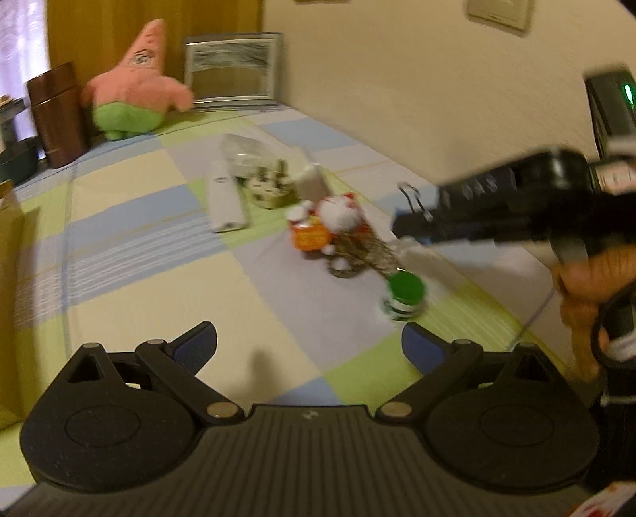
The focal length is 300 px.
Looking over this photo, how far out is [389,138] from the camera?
0.428 m

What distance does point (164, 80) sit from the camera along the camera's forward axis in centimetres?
43.7

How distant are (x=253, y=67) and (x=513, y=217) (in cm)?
58.3

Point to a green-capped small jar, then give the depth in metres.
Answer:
(405, 296), 0.200 metres

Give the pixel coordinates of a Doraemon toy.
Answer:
[338,216]

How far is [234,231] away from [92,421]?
0.820 feet

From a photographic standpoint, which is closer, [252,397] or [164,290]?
[252,397]

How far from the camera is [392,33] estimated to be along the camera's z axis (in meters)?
0.332

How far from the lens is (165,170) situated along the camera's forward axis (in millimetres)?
375

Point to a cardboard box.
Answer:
(10, 302)

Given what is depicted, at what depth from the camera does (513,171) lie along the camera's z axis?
11.0 cm

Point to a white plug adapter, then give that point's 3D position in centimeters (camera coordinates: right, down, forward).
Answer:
(270, 190), at (-4.2, -6.6, 31.1)

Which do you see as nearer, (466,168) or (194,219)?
(194,219)

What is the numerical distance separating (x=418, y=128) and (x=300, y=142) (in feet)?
0.608

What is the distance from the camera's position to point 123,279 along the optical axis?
23.1cm

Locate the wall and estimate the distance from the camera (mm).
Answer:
(417, 79), 341 mm

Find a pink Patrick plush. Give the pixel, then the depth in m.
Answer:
[135, 91], 0.399 m

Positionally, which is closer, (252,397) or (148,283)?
(252,397)

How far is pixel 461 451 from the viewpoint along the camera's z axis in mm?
43

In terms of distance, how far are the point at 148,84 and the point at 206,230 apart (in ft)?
1.176

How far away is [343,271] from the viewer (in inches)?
9.96

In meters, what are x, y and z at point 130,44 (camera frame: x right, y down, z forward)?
(-0.371, -0.430, 0.414)

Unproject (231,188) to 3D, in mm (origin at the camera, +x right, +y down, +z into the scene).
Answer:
(-88, -73, 322)
